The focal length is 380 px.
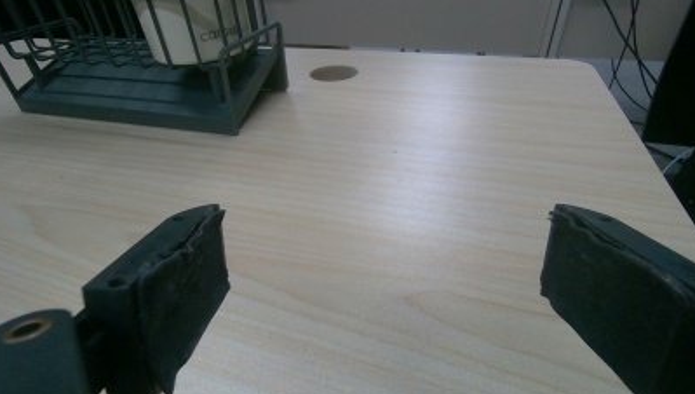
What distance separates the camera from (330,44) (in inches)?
64.96

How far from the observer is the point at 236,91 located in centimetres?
29.1

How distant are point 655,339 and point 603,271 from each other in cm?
1.4

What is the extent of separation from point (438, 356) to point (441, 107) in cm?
22.4

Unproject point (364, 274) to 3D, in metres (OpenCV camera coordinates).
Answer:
(0.008, 0.035, 0.170)

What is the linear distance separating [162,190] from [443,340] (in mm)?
183

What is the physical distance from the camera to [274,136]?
28.1 cm

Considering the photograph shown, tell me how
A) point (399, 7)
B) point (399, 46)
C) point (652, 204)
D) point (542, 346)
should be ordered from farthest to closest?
point (399, 46) → point (399, 7) → point (652, 204) → point (542, 346)

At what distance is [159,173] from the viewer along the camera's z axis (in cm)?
24.8

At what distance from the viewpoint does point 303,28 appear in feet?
5.379

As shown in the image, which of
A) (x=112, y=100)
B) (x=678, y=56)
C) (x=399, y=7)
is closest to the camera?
(x=112, y=100)

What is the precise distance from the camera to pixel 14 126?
1.049 ft

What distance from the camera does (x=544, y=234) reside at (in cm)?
18.6

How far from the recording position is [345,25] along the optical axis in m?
1.571

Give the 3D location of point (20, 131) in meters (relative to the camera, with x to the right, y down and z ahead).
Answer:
(-0.271, -0.054, 0.311)

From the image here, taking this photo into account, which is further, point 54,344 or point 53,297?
point 53,297

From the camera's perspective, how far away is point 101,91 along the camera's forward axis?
32.4 cm

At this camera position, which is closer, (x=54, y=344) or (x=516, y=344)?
(x=54, y=344)

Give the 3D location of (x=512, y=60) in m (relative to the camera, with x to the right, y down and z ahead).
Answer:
(0.178, -0.147, 0.405)

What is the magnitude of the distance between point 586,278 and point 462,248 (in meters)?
0.101

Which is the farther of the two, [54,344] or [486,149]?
[486,149]

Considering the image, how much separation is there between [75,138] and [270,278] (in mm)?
231

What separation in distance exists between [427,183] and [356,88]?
16.5 centimetres
